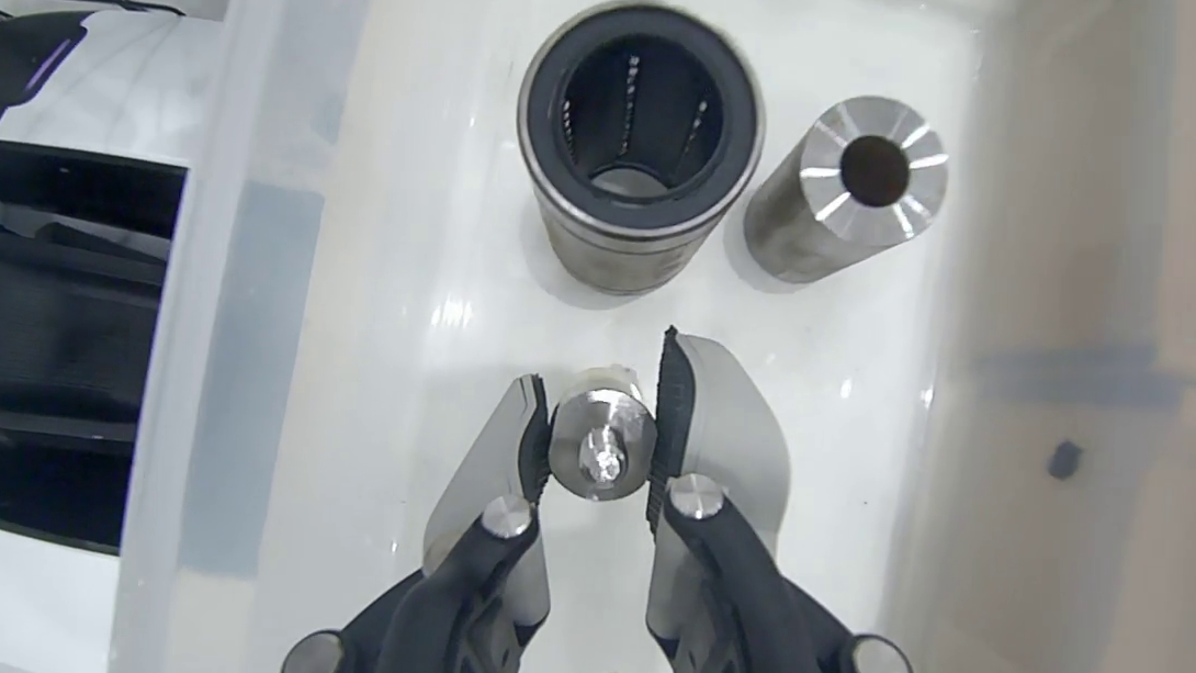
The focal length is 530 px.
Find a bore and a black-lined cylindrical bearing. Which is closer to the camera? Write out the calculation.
Bore: pixel (878, 171), depth ≈ 13.1 cm
Black-lined cylindrical bearing: pixel (639, 152), depth ≈ 15.5 cm
Compare the depths: 13.1 < 15.5
Closer: bore
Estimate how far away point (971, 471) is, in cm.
16.3
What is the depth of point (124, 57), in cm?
38.8
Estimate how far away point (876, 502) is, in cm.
18.1
